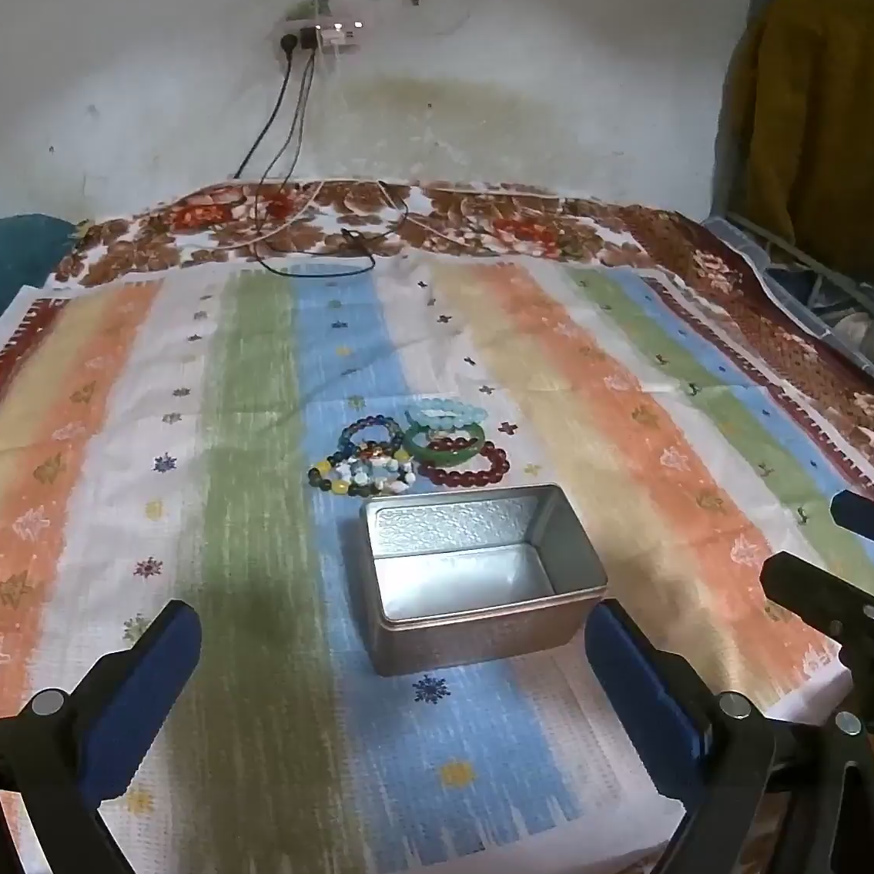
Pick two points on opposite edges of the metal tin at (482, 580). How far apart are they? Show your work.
Real size ≈ 11.1 cm
Endpoints: (476, 491), (489, 659)
Size in pixels = sqrt((489 - 476)^2 + (659 - 491)^2) = 169 px
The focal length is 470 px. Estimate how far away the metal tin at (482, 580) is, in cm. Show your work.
Depth = focal length * real size / size in pixels = 470 * 11.1 / 169 = 30.9 cm
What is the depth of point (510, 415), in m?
0.470
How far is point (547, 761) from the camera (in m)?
0.230
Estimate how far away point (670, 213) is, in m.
0.986
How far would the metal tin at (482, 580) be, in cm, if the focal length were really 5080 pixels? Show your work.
Depth = focal length * real size / size in pixels = 5080 * 11.1 / 169 = 333.7 cm
